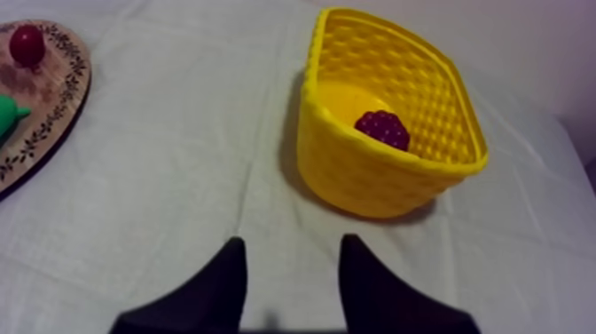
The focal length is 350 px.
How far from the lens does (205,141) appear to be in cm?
33.2

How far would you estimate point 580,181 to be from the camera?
55.3 cm

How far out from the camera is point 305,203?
12.81 inches

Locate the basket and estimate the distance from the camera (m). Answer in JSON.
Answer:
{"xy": [354, 178], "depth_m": 0.282}

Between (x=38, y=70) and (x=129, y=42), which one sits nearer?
(x=38, y=70)

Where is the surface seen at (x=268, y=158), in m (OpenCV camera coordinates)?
(-0.039, -0.010, 0.344)

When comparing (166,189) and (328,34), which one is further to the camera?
(328,34)

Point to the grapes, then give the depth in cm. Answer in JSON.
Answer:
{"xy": [384, 129], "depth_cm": 35.0}

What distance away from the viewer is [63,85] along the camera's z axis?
30.1cm

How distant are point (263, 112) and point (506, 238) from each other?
340 mm

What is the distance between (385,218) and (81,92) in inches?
13.66

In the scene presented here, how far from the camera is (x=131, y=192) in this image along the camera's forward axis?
275 millimetres

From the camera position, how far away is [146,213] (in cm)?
26.9

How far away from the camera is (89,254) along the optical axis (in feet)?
0.756

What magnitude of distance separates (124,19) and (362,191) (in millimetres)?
402

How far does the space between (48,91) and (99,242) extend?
192 millimetres

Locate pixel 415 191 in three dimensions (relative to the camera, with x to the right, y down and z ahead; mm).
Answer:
(92, 20, 285)

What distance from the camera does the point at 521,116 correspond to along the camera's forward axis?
59.6cm

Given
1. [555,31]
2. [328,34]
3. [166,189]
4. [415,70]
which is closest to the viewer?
[166,189]
